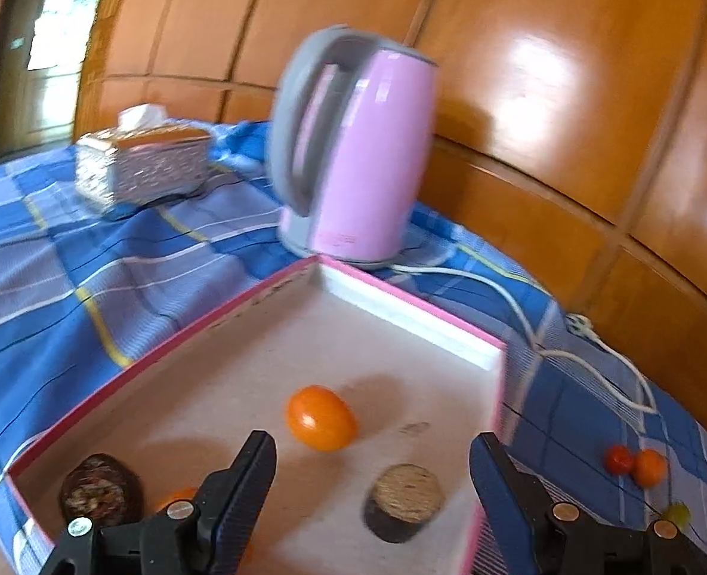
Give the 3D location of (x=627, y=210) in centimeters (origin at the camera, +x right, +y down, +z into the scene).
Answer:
(37.2, -12.2, 39.6)

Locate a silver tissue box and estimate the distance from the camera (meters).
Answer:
(142,162), 0.377 meters

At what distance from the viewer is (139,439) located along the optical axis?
0.16m

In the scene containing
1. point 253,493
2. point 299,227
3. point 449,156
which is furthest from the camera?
point 449,156

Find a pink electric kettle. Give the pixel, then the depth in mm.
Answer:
(351, 144), 328 mm

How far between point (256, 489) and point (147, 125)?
484 mm

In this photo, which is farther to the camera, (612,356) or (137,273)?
(612,356)

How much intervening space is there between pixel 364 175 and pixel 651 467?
15.43 inches

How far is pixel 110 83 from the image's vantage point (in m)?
0.90

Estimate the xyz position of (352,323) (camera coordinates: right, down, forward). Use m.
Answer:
(-0.001, 0.030, 0.305)

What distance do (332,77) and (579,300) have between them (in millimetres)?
440

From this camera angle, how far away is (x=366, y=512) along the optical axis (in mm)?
157

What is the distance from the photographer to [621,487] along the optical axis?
224mm

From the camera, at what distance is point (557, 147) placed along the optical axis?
425 mm

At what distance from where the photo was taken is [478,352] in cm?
29.5

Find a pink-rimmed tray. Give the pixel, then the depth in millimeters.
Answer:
[405, 314], 316 millimeters

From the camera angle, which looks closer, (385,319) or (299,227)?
(385,319)

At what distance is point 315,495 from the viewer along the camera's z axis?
6.44 inches

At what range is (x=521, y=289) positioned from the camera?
47.1 cm

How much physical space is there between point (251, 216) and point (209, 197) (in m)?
0.09
